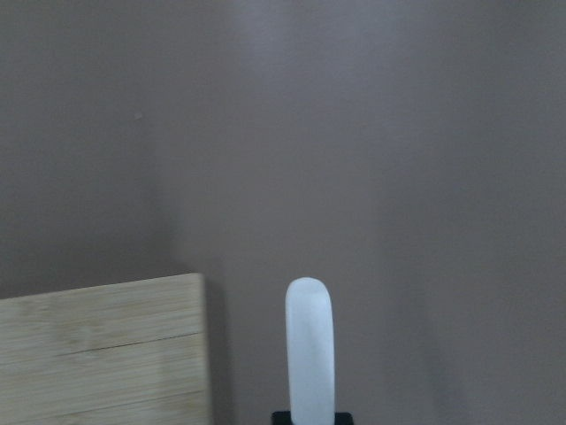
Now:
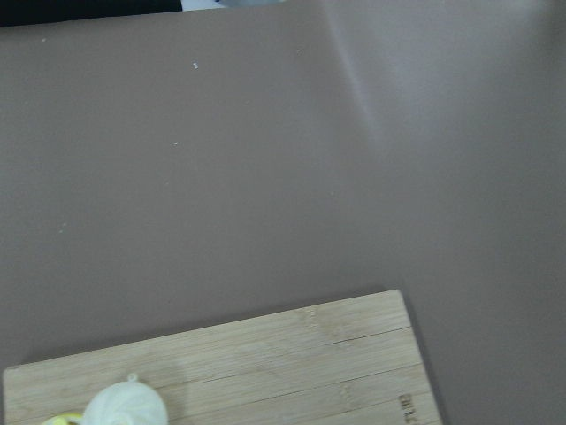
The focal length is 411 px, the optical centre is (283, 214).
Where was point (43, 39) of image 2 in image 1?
out of view
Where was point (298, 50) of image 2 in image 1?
out of view
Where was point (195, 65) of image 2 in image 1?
out of view
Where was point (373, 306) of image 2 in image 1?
[148, 299]
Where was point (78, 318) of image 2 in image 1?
out of view
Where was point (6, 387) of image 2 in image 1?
out of view
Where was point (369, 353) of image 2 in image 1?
[126, 372]
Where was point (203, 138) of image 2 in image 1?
out of view
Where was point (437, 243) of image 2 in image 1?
[278, 206]
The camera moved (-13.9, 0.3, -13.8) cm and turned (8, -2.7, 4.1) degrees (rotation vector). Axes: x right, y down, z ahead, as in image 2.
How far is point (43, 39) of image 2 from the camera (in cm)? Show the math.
In image 1: out of view, so can't triangulate
Depth by eye ≈ 44.2 cm
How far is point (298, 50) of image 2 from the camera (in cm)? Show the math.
In image 1: out of view, so can't triangulate
Depth by eye ≈ 46.3 cm
